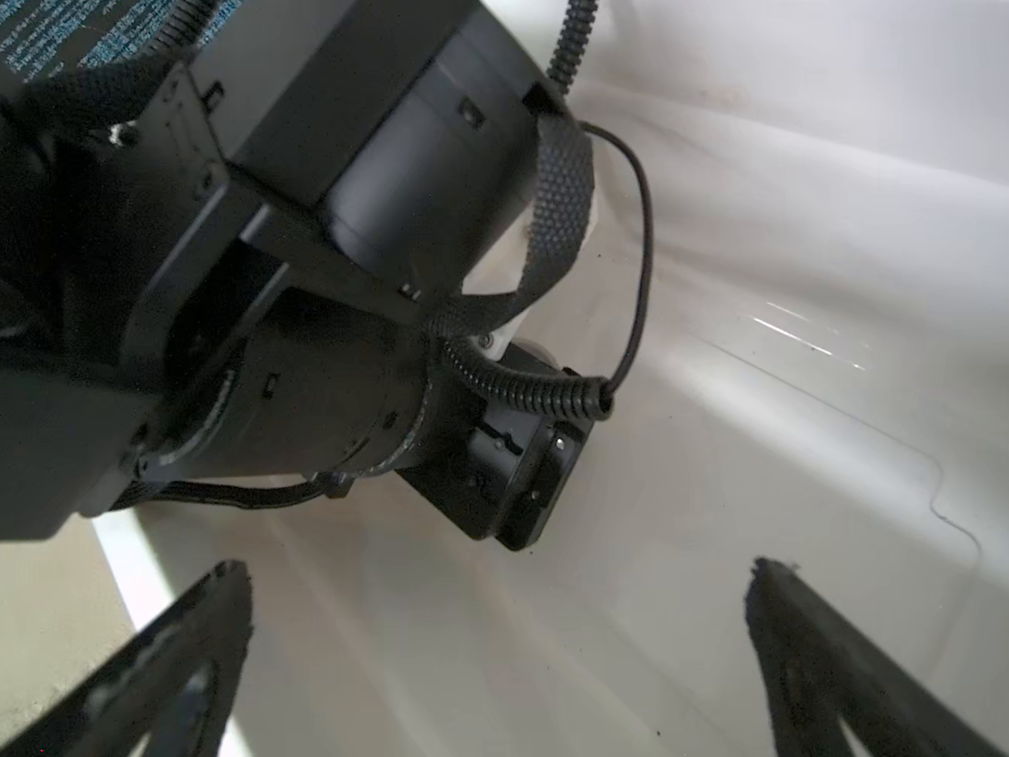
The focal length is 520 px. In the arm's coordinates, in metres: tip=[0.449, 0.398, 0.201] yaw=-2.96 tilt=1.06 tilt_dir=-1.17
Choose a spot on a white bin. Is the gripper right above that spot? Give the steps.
White bin: pixel (931, 402)
Spot straight below the gripper: (638, 625)
Error right in the image ≈ 0.138 m
Error up in the image ≈ 0.075 m
Image right, in the arm's axes = (cos(yaw), sin(yaw)) = (cos(-2.96), sin(-2.96)) = (-0.984, -0.181)
Image up, in the arm's axes = (-sin(yaw), cos(yaw)) = (0.181, -0.984)
Move = error right × image right + error up × image up = 0.138 × (-0.984, -0.181) + 0.075 × (0.181, -0.984) = (-0.122, -0.099) m
Target = tip + move = (0.449, 0.398) + (-0.122, -0.099) = (0.327, 0.299) m
Length of the move = √((-0.122)² + (-0.099)²) = 0.157 m
Lined up (within 0.02 m)? 0.157 ≥ 0.02, so no
